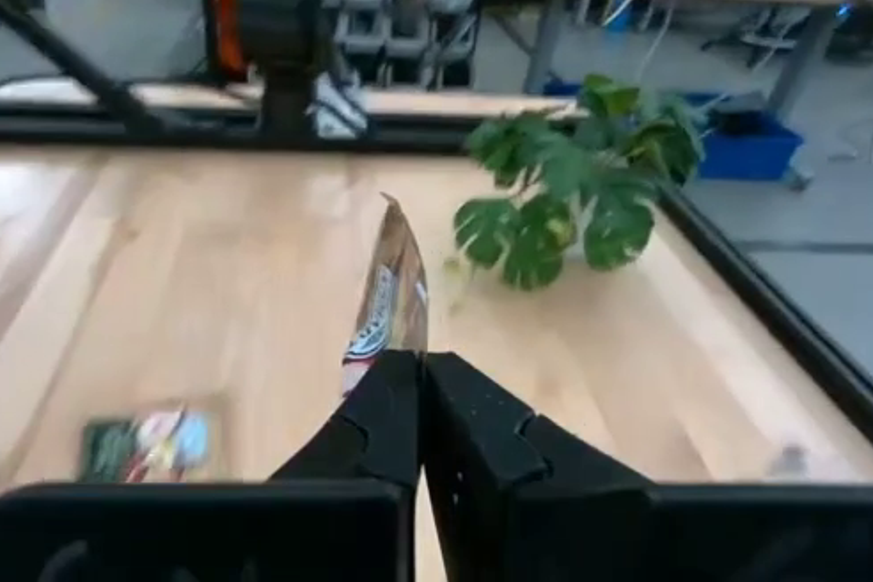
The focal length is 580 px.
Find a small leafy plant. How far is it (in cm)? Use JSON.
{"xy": [579, 167], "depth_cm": 40.4}
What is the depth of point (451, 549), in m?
0.081
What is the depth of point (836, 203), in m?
2.350
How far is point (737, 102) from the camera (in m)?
2.604
